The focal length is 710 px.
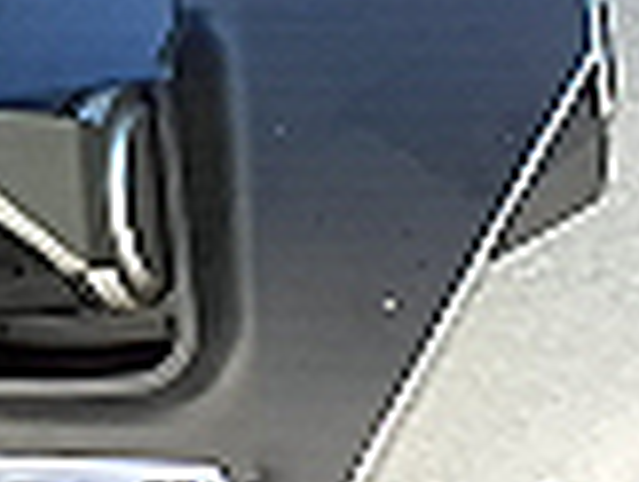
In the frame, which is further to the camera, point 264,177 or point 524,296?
point 524,296

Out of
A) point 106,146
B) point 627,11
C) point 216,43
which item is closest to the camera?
point 106,146

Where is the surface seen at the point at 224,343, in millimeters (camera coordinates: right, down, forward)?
(-53, 57, 399)

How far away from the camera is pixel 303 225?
0.395 metres

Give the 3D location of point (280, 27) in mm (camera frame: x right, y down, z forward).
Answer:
(-23, -122, 403)

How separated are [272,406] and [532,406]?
355mm

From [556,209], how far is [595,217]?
0.845 ft

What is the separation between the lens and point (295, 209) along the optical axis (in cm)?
39.6

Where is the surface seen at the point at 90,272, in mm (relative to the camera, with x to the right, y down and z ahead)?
(-108, 15, 330)

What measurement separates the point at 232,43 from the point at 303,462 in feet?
0.780

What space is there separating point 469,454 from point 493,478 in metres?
0.029

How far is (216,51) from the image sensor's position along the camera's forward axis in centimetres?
40.6

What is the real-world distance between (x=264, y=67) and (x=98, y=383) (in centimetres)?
20.7

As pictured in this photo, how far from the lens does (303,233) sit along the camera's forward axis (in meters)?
0.395

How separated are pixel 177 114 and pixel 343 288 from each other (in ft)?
0.436

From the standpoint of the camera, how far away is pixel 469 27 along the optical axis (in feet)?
1.280

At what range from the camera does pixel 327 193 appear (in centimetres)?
39.4

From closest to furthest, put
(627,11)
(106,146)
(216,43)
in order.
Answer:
(106,146), (216,43), (627,11)

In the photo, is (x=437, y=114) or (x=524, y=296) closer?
(x=437, y=114)

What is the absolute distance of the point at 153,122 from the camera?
1.219 feet

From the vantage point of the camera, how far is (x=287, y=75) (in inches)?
15.75

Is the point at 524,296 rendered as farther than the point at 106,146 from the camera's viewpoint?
Yes

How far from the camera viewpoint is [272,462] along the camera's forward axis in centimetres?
40.4
